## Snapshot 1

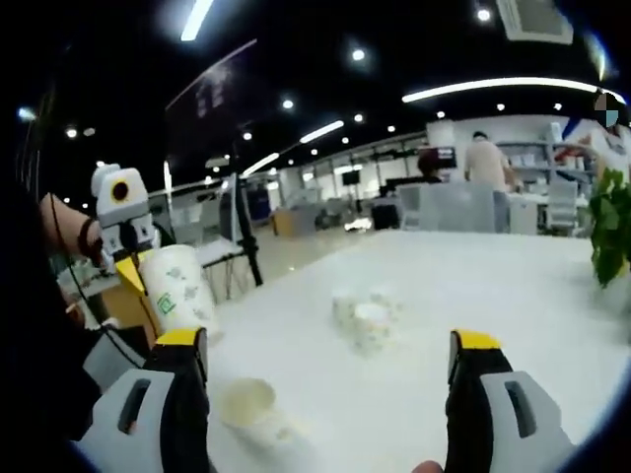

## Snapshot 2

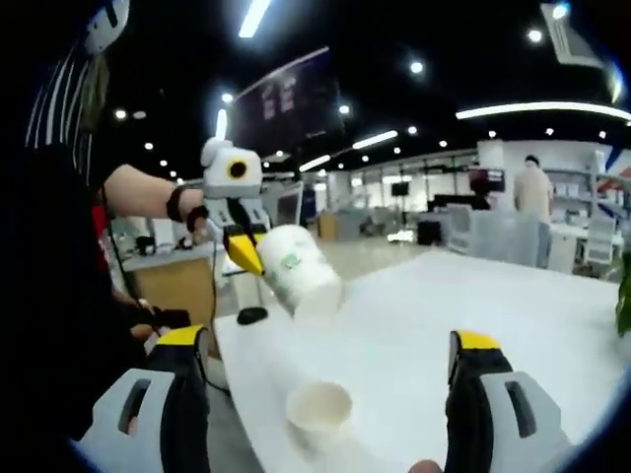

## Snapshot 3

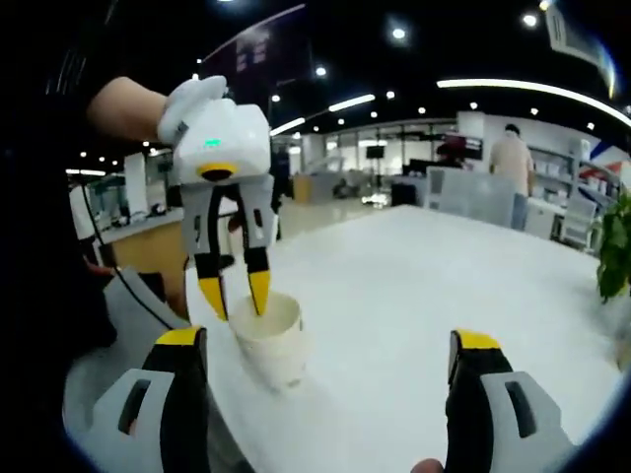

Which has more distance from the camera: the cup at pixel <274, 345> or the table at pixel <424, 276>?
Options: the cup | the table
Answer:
the table
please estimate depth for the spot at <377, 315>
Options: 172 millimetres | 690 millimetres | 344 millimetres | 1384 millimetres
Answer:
344 millimetres
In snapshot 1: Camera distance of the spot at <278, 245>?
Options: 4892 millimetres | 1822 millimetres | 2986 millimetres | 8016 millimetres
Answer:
4892 millimetres
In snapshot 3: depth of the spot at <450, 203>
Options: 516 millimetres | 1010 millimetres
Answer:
1010 millimetres
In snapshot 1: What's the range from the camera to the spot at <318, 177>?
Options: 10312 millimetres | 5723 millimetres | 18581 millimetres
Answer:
5723 millimetres
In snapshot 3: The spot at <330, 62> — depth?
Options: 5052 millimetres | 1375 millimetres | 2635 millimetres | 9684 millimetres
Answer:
2635 millimetres
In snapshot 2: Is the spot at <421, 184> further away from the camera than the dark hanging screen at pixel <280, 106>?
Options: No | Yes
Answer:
Yes
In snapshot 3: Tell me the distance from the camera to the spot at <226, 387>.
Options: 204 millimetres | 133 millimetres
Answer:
204 millimetres
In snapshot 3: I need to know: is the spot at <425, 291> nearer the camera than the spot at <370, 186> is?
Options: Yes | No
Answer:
Yes
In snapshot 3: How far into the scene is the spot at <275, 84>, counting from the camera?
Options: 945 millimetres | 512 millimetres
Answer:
512 millimetres
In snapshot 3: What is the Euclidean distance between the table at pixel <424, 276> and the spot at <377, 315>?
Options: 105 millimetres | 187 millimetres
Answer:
187 millimetres
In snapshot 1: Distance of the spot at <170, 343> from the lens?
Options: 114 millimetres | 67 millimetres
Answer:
67 millimetres
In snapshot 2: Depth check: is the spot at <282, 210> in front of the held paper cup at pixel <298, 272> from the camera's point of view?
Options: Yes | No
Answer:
No
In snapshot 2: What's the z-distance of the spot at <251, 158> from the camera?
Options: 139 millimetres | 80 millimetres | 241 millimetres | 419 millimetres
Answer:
241 millimetres
